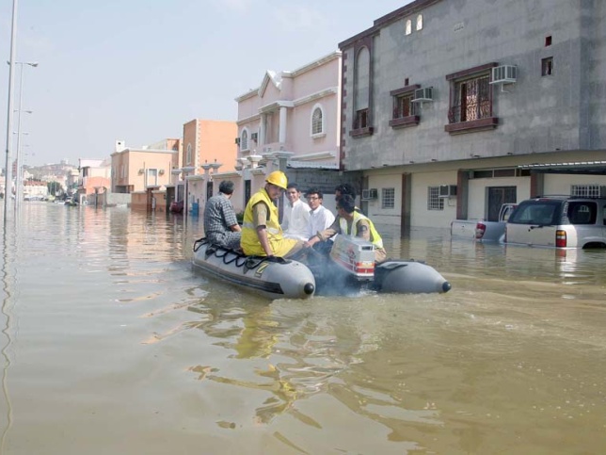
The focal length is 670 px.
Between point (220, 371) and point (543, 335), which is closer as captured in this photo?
point (220, 371)

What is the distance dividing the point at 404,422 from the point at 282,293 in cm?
445

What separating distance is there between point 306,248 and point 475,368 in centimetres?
478

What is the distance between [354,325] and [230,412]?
2.92 metres

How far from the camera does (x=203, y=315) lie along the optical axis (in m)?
7.70

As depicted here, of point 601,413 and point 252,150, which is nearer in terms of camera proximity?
point 601,413

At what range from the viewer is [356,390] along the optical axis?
477cm

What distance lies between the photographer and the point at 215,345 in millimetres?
6155

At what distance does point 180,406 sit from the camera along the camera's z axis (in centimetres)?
443

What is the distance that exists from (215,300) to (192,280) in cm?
201

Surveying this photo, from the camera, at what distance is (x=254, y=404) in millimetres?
4465

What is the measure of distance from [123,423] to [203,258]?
7153 millimetres

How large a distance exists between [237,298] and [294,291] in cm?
92

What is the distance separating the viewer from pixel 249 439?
3863 millimetres

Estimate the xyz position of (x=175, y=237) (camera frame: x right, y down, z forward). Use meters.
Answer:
(-4.01, 0.33, 21.34)

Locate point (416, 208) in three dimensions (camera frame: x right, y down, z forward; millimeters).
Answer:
(5112, -849, 30321)

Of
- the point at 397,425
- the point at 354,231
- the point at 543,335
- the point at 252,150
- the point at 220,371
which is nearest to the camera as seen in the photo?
the point at 397,425

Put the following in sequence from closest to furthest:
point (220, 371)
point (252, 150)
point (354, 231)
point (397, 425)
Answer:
point (397, 425) → point (220, 371) → point (354, 231) → point (252, 150)

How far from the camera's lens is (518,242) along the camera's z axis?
16098mm

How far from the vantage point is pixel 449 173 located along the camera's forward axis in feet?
91.5

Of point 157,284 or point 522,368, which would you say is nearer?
point 522,368

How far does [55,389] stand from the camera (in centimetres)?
478

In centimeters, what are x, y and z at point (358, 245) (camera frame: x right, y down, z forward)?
(70, 23, 853)
